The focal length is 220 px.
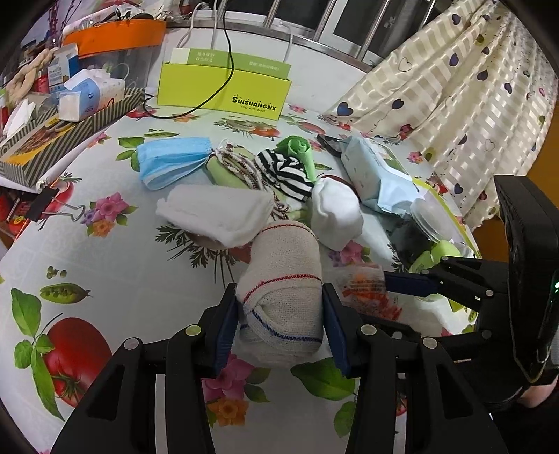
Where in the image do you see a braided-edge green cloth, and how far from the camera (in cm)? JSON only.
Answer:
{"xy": [230, 168], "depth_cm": 19.3}

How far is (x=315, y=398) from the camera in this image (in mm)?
113

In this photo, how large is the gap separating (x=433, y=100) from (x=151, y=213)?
76.3cm

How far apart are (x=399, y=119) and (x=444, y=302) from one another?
1.895ft

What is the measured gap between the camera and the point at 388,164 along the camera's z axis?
0.264m

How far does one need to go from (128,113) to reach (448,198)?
0.740m

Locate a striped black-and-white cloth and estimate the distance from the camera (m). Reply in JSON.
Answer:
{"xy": [287, 171], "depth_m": 0.180}

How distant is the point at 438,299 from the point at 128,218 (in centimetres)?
36.0

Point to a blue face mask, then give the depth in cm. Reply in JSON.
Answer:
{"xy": [171, 161], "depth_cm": 19.3}

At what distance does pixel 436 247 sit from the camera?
0.618 feet

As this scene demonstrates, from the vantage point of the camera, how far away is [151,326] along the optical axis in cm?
11.4

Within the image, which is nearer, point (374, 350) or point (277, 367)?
point (374, 350)

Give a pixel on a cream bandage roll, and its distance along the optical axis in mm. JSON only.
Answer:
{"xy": [285, 279], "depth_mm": 100}

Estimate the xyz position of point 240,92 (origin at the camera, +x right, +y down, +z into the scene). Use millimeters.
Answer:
(-75, -285, 359)

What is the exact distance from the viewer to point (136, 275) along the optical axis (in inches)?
5.17

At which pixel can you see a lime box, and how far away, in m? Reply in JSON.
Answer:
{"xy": [195, 86], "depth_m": 0.329}

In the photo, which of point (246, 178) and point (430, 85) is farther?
point (430, 85)

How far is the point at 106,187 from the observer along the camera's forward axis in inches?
6.72

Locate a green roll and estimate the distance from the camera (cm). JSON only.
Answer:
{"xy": [300, 150], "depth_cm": 18.6}

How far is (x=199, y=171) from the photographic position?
22.5 centimetres

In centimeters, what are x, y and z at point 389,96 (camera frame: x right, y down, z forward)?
(32.5, -40.5, 47.0)

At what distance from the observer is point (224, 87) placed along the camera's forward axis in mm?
344

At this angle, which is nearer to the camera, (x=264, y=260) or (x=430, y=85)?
(x=264, y=260)
